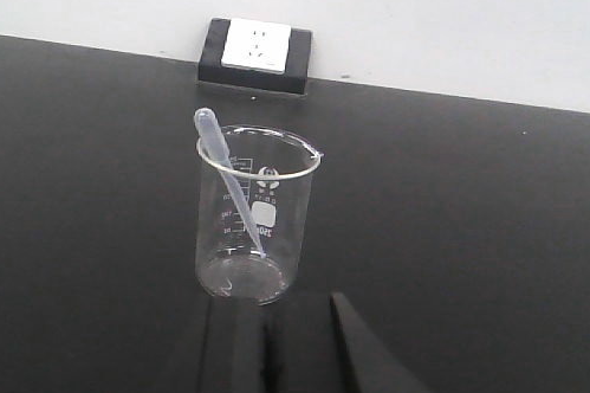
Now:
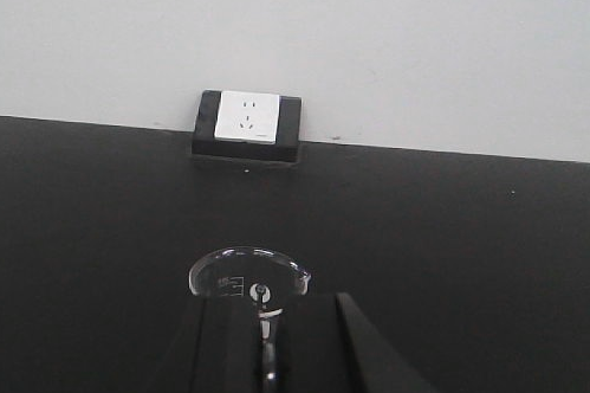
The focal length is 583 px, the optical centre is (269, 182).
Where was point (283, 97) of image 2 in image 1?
[294, 29]
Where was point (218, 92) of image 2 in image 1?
[227, 21]
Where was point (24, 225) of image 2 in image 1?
[25, 126]
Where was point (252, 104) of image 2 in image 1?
[262, 33]
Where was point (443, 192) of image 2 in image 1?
[453, 128]
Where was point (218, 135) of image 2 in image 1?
[225, 62]
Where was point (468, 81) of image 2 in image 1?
[483, 22]
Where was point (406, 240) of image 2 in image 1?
[414, 165]
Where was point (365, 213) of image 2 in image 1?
[374, 140]
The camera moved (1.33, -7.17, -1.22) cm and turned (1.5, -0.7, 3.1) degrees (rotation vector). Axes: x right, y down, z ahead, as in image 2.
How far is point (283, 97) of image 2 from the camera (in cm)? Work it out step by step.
In image 1: (294, 29)
Lens distortion: small
Corrected for the turn = (294, 29) rotated by (-1.5, 0.7, -3.1) degrees = (293, 44)
Parallax in y = 44 - 97 = -53 px
Pixels from centre = 44 - 182 = -138 px
Depth = (focal length * move down - pixels from centre * move ahead) / parallax = (583 * (-7.17) - (-138) * (-1.22)) / (-53) = (-4180.11 - 168.36) / (-53) = -4348.47 / (-53) = 82.0 cm
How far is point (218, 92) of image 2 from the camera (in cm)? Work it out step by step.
In image 1: (227, 21)
Lens distortion: small
Corrected for the turn = (227, 21) rotated by (-1.5, 0.7, -3.1) degrees = (226, 40)
Parallax in y = 40 - 92 = -52 px
Pixels from centre = 40 - 182 = -142 px
Depth = (focal length * move down - pixels from centre * move ahead) / parallax = (583 * (-7.17) - (-142) * (-1.22)) / (-52) = (-4180.11 - 173.24) / (-52) = -4353.35 / (-52) = 83.7 cm
